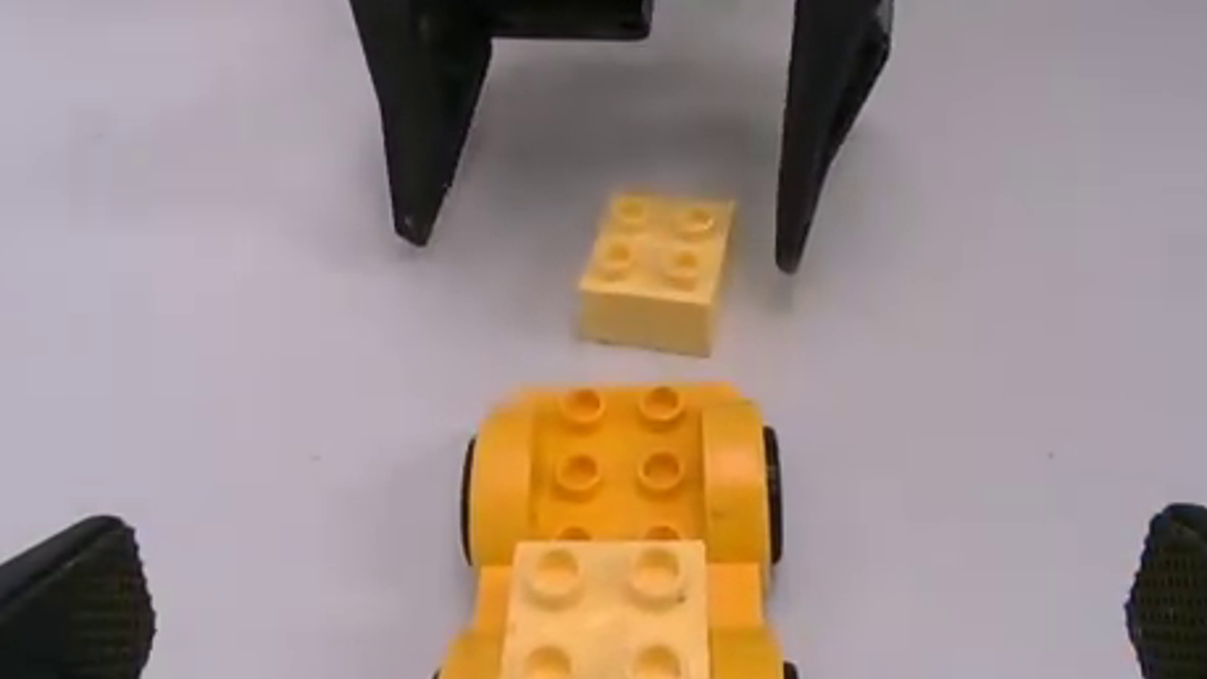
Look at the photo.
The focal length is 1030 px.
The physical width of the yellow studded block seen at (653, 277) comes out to 0.031 m.
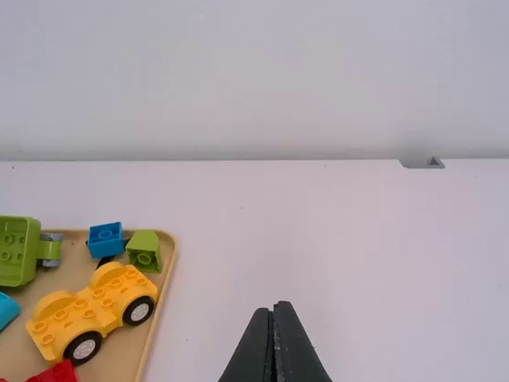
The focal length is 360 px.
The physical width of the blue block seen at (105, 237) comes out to 0.033 m.
